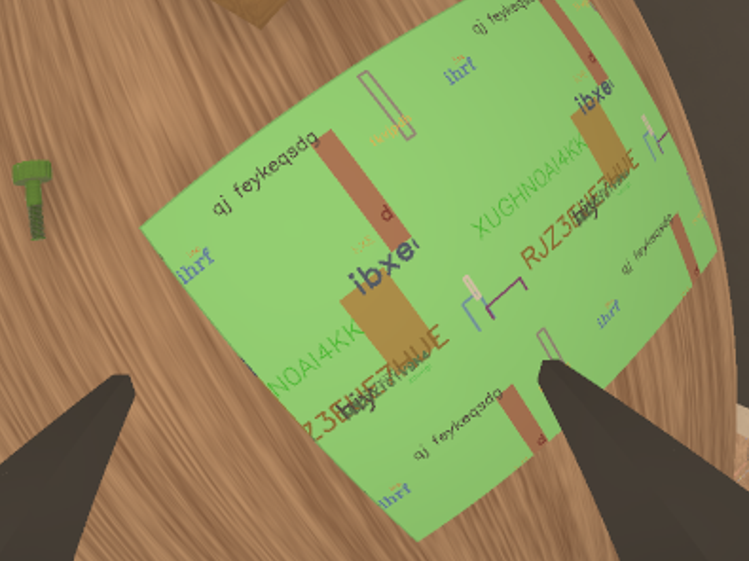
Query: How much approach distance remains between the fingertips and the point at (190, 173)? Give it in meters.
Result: Around 0.091 meters forward.
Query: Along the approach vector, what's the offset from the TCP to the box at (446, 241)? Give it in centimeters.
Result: Looks like 3.8 centimeters.
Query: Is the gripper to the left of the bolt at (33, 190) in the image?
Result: no
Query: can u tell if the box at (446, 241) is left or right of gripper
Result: It's right for the box at (446, 241).
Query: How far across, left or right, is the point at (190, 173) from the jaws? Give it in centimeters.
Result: Best guess: 6.0 centimeters to the left.
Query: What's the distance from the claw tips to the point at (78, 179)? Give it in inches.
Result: roughly 5.9 inches
